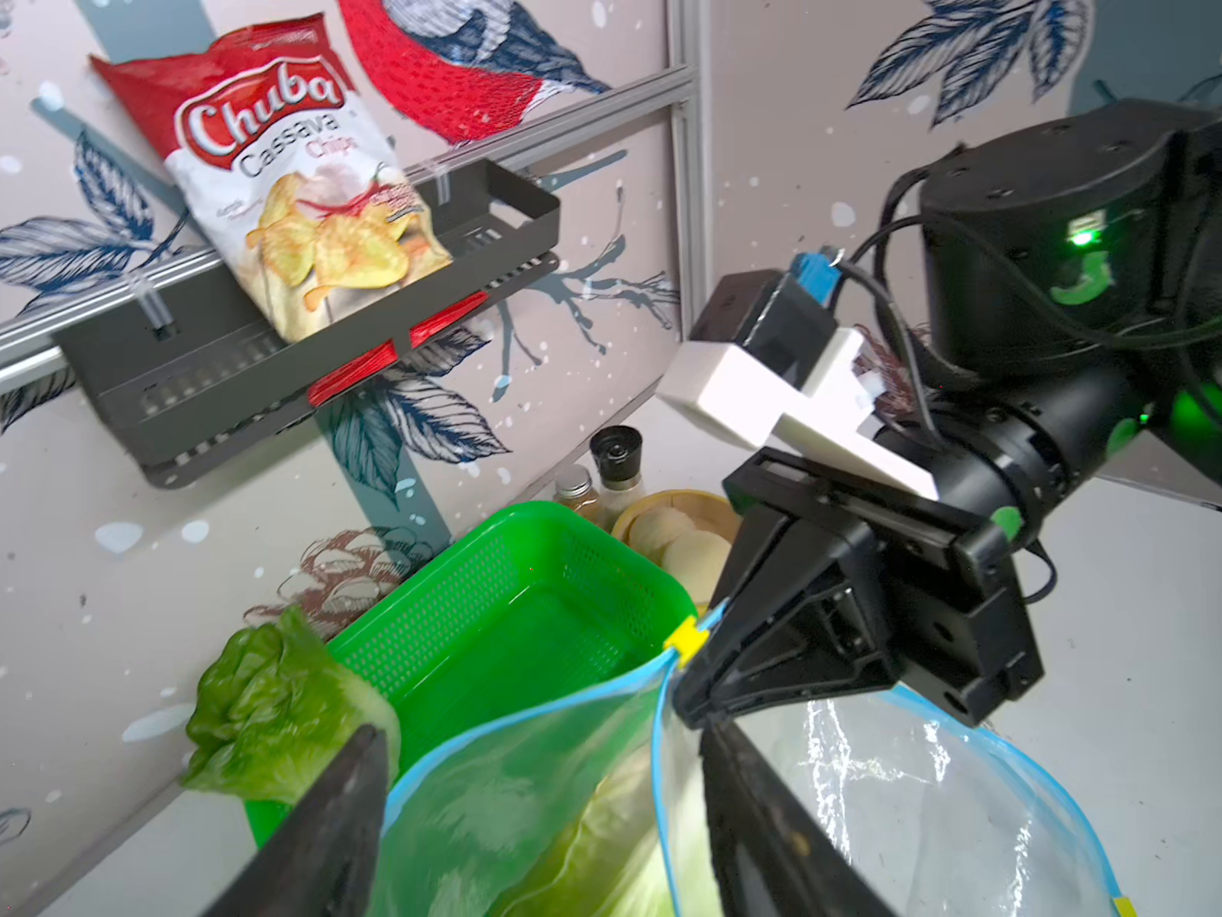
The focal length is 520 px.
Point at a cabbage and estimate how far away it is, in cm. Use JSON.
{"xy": [282, 701], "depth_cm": 39.0}
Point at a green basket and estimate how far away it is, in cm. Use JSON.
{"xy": [536, 609], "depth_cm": 60.2}
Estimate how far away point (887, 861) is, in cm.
37.6
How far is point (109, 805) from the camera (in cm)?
53.2
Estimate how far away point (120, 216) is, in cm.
41.5
